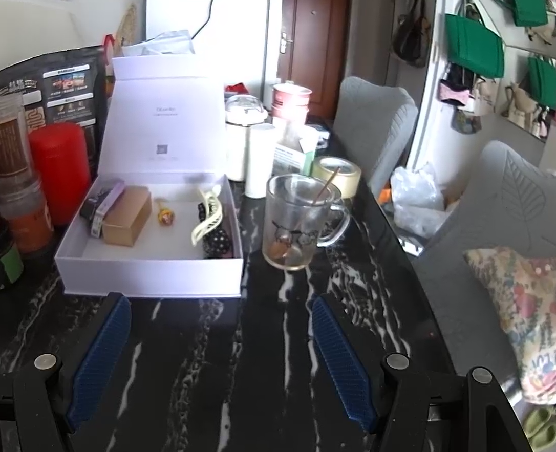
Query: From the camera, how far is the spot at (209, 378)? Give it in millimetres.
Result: About 279 millimetres.
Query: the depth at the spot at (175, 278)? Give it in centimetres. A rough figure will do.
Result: Around 34 centimetres.
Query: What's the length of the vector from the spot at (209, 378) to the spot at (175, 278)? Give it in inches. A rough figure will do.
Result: 5 inches or so.
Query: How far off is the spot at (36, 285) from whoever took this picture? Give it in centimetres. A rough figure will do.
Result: Estimated at 32 centimetres.
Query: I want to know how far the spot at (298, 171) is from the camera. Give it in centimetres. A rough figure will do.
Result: That's 63 centimetres.
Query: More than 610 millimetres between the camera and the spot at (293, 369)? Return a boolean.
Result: False
